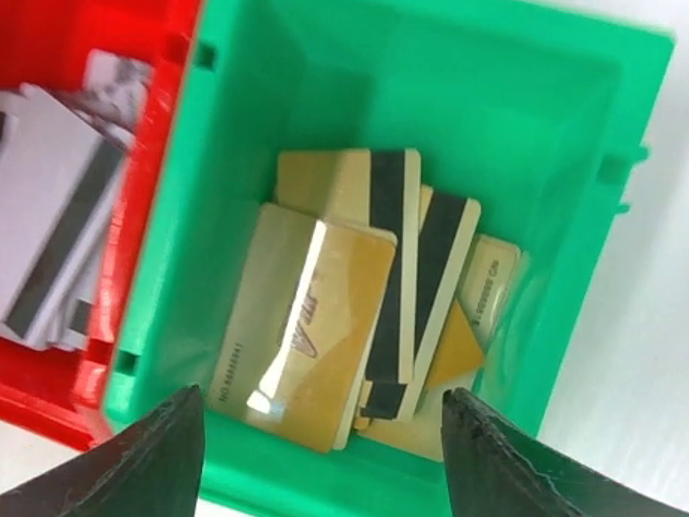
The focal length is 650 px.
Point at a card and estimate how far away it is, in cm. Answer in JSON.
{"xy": [319, 264], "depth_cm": 24.4}
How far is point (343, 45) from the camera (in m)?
0.214
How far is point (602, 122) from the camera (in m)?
0.166
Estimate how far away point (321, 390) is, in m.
0.249
